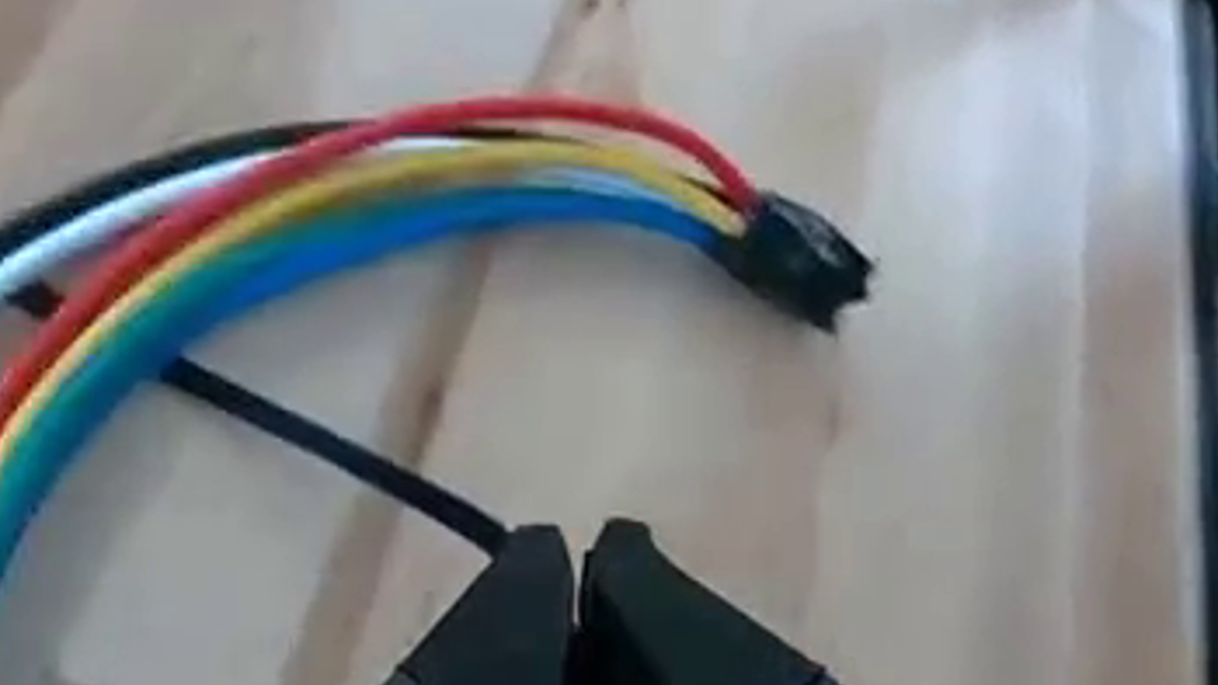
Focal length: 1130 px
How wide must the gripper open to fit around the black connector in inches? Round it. About 1 inch
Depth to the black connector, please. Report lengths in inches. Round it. About 10 inches
